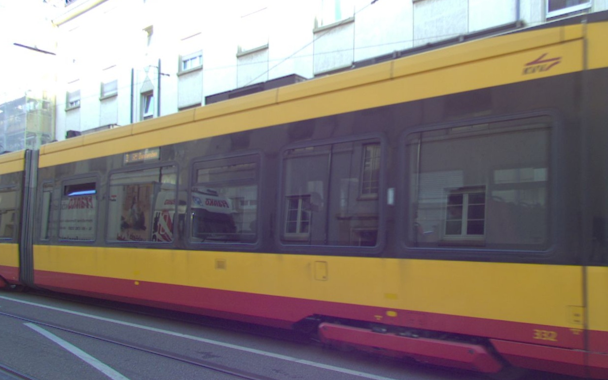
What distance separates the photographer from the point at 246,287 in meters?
6.32

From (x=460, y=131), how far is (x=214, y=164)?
139 inches

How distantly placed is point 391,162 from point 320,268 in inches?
111

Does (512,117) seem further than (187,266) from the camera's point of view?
No

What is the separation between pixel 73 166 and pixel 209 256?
14.7 feet

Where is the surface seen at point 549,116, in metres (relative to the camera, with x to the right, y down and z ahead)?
(2.12, -0.62, 4.25)

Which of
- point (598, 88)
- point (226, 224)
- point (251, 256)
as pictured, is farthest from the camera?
point (226, 224)

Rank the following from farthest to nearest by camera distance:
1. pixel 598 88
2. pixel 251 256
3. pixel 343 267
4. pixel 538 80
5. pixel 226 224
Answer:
pixel 226 224 → pixel 251 256 → pixel 343 267 → pixel 538 80 → pixel 598 88

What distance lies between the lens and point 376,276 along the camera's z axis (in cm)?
513

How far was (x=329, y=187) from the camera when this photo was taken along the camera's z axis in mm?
5726

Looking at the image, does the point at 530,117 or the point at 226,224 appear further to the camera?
the point at 226,224

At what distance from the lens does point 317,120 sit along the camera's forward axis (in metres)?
5.83

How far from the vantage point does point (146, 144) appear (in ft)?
26.6

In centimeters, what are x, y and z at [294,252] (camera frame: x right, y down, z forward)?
(-12, 73, 588)

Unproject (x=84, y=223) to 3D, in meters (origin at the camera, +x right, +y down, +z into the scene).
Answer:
(-4.21, 0.62, 9.50)

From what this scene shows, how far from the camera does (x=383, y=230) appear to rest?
523 centimetres

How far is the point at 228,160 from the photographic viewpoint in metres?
6.76

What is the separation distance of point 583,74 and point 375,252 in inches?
96.0

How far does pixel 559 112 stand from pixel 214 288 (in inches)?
183

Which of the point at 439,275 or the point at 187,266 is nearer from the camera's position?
the point at 439,275

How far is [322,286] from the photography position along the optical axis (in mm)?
5539

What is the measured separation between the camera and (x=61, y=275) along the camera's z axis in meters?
9.60

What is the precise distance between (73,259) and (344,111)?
6.39 m
